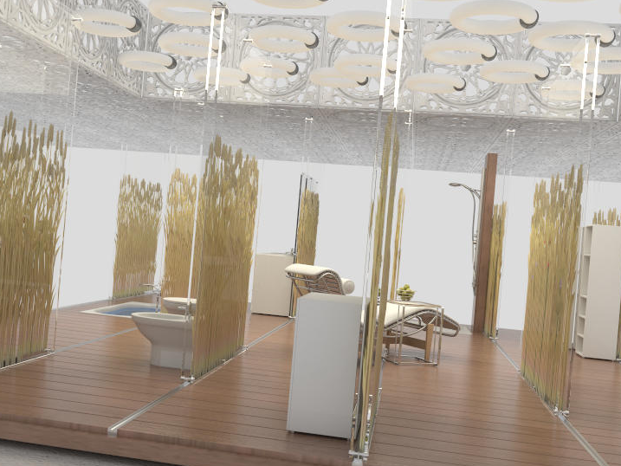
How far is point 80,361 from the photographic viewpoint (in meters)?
5.60

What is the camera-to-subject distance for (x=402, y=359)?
7.25 metres

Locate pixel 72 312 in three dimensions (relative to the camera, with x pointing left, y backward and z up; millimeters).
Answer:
(2694, -8532, -897)

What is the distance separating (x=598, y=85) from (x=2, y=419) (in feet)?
24.6

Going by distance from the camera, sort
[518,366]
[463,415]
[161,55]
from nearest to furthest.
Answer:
[463,415]
[518,366]
[161,55]

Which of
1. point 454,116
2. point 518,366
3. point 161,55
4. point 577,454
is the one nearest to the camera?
point 577,454

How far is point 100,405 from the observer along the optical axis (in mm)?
4319

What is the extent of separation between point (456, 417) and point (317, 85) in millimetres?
6171

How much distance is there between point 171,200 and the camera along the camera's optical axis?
8438 mm

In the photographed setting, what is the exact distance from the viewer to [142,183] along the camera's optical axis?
1098cm

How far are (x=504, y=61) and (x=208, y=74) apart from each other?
4.18m

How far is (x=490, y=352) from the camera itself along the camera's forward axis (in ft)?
27.5

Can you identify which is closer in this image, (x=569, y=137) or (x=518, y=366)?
(x=569, y=137)

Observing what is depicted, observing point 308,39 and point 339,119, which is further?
point 339,119

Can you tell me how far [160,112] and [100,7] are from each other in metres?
2.79

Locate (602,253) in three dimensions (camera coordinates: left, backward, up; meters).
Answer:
(-3.19, -8.65, -0.22)

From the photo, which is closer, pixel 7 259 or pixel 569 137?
pixel 7 259

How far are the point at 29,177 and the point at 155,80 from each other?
5.60 metres

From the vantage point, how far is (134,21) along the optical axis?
7535mm

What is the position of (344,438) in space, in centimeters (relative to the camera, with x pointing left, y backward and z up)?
(-18, -414, -110)

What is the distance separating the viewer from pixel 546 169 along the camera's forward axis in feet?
21.4

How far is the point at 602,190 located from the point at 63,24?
23.2ft

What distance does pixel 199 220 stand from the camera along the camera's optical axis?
527cm
